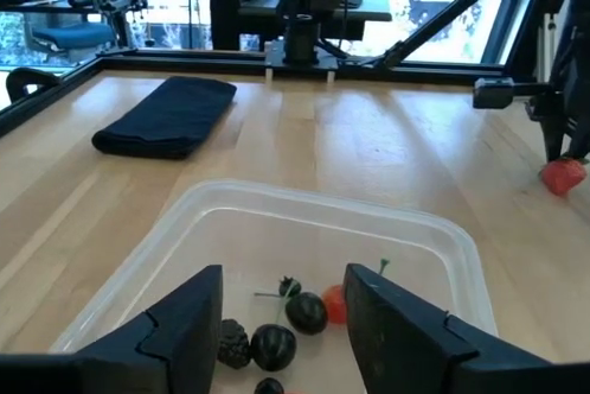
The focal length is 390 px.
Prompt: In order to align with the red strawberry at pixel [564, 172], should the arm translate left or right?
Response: Right.

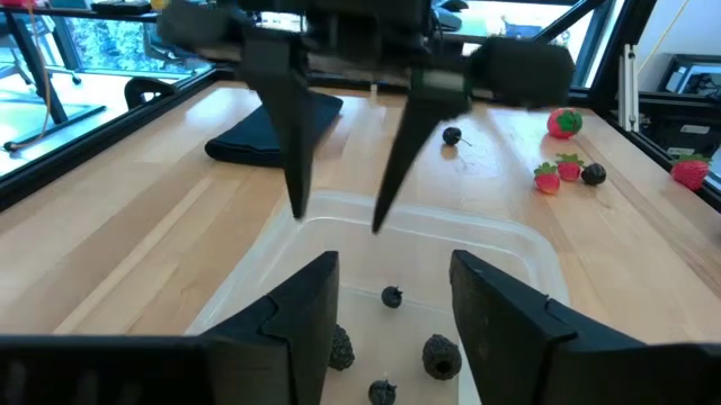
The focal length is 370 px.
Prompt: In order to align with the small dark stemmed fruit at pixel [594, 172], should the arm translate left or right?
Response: Right.

